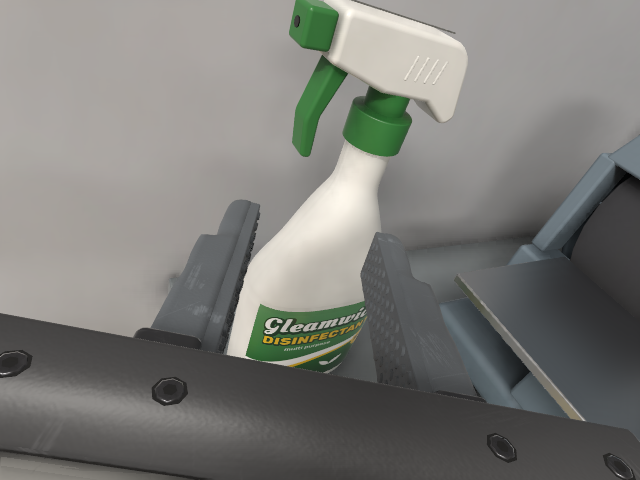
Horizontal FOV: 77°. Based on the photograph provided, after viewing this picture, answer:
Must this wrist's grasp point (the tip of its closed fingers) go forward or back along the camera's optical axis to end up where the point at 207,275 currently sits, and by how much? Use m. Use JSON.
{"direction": "back", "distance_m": 0.052}

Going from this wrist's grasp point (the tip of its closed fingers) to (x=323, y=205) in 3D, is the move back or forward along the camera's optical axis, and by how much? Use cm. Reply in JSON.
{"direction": "forward", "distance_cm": 8.2}

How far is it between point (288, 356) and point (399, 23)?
21.9 centimetres

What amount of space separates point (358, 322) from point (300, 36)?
0.204m

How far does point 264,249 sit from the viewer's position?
260 millimetres

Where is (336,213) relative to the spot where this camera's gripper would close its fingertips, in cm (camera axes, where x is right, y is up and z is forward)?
(1.2, 1.5, 7.9)

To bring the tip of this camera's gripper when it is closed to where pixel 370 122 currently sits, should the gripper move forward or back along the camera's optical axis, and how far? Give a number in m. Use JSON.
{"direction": "forward", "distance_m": 0.048}

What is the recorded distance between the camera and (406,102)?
0.201 metres

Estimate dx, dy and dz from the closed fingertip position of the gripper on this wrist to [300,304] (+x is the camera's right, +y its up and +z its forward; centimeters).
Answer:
(-1.0, -4.1, 10.3)

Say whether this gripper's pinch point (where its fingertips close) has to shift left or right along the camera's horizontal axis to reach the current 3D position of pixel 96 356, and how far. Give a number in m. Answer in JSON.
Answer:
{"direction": "left", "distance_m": 0.029}

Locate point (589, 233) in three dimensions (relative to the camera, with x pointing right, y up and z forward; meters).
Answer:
(0.238, 0.006, 0.357)

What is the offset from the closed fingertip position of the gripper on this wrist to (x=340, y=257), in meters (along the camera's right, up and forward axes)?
(0.015, -0.011, 0.097)

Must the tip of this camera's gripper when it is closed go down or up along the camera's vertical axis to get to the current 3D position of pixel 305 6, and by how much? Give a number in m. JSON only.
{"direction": "up", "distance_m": 0.091}

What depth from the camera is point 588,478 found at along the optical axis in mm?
62

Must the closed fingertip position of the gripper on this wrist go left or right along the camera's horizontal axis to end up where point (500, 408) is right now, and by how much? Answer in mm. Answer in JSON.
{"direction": "right", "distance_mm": 34}

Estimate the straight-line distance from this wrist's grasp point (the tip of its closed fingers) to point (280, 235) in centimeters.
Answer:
10.2

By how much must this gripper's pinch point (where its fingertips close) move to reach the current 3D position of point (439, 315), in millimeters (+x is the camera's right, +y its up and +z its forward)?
(36, -21, -40)

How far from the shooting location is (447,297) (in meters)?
0.468

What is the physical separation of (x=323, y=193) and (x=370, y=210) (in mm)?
29

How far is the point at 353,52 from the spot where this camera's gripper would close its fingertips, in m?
0.082
